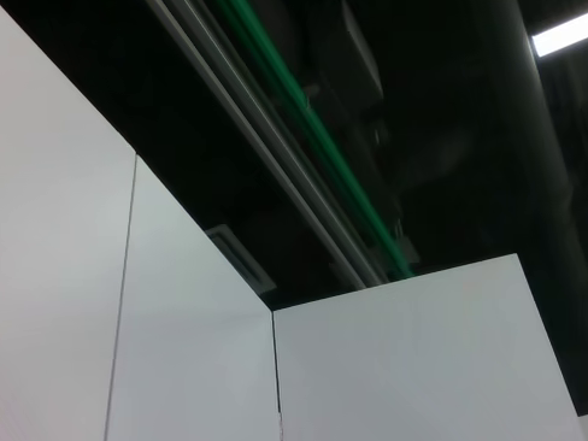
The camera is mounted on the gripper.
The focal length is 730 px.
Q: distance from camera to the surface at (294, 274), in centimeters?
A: 342.3 cm
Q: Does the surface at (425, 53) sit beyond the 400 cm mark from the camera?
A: no
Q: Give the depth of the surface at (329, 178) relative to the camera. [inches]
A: 116.1 in
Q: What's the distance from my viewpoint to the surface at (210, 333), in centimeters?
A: 94.4 cm
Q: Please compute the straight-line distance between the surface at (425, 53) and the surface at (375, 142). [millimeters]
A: 514 mm
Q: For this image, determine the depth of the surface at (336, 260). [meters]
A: 3.060 m
